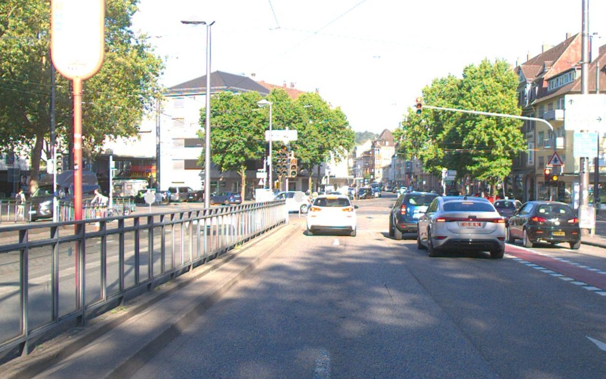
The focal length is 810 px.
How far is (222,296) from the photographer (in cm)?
1194

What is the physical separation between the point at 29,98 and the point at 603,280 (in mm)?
50787

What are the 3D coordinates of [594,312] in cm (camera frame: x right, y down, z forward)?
(396, 160, 1082)

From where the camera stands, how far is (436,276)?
15.3 m

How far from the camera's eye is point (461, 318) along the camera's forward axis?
1018cm

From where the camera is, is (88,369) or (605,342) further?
(605,342)

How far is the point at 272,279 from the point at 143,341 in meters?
6.81

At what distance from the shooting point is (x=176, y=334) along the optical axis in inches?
339

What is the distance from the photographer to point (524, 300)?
1197 centimetres

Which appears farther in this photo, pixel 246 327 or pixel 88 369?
pixel 246 327

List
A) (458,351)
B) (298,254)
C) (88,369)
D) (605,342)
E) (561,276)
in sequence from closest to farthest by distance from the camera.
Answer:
(88,369) < (458,351) < (605,342) < (561,276) < (298,254)

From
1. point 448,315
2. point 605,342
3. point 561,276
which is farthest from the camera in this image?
point 561,276

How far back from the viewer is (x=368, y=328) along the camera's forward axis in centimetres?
920

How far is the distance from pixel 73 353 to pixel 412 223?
68.3 feet

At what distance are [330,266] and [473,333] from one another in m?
8.04

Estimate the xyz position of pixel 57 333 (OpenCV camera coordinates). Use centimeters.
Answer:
(-218, 123, 738)

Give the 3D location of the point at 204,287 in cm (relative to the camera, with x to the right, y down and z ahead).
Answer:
(-142, 136, 1186)

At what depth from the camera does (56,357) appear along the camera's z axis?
666 centimetres

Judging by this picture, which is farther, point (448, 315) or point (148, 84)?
point (148, 84)

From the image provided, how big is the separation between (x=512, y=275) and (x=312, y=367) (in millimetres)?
9469

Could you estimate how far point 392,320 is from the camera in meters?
10.0

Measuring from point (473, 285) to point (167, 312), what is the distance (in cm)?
645

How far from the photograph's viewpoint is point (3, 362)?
244 inches
